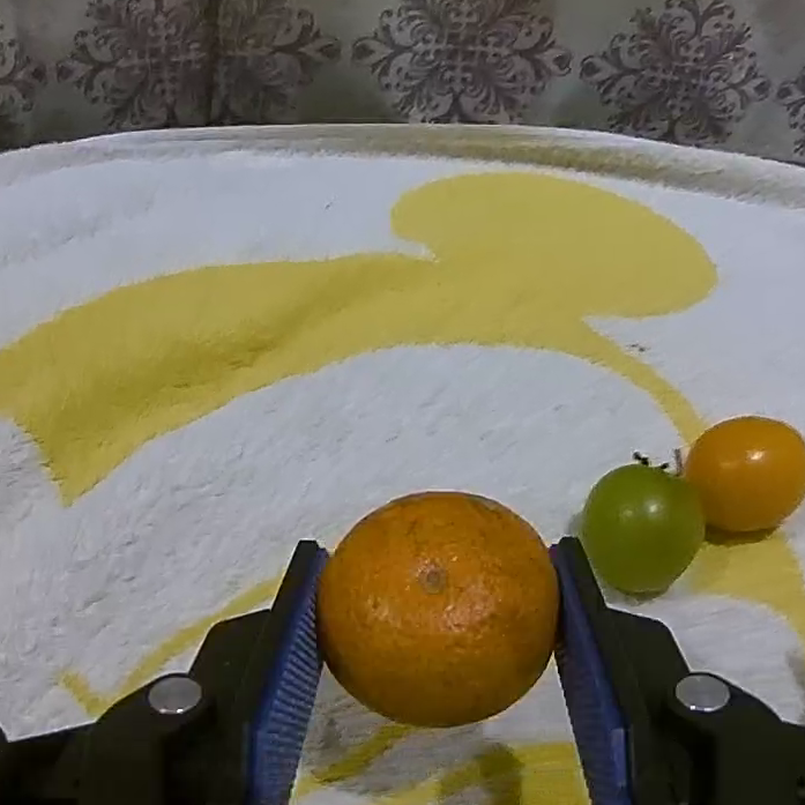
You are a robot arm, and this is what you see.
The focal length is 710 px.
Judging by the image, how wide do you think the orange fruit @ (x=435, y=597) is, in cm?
Around 3.6 centimeters across.
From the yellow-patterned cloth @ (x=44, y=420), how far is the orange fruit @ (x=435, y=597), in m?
Straight line: 0.166 meters.
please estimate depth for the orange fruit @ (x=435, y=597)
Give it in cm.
The depth is 9.7 centimeters.
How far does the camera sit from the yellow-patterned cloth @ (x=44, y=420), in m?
Roughly 0.204 meters from the viewpoint.
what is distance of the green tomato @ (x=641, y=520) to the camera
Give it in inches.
The green tomato @ (x=641, y=520) sits about 7.0 inches away.
